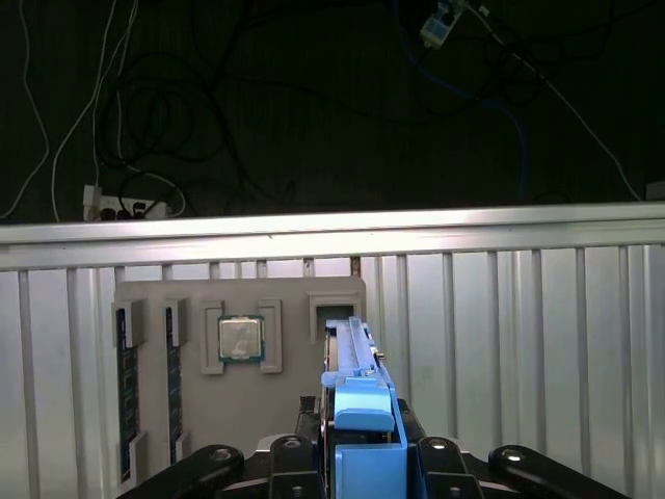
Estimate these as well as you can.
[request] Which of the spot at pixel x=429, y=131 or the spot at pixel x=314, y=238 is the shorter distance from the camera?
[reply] The spot at pixel x=314, y=238
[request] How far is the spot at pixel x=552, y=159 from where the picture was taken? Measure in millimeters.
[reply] 1218 millimetres
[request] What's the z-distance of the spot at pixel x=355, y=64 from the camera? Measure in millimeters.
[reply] 1179 millimetres
